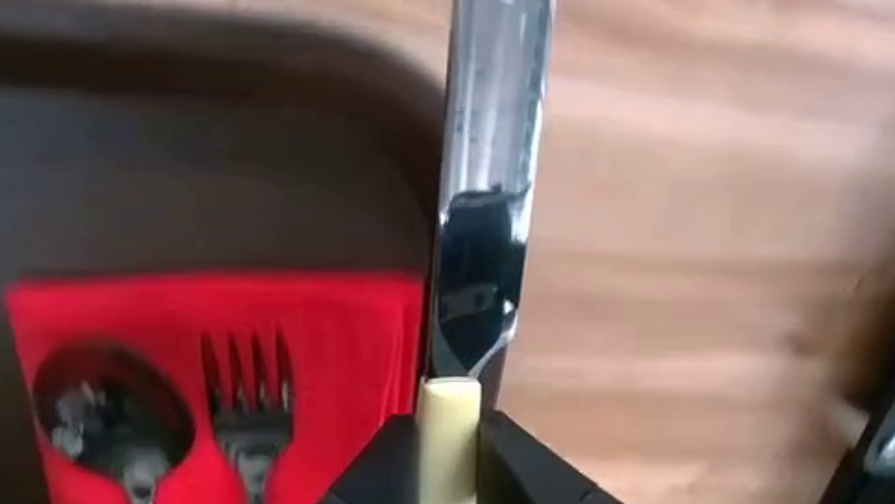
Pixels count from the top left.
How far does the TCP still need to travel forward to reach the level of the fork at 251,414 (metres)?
0.071 metres

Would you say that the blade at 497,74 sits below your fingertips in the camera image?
no

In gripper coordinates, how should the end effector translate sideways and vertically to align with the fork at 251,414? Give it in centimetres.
left by 5.1 centimetres; down by 3.4 centimetres

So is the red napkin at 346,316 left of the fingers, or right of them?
left

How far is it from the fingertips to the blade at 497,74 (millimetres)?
61 millimetres

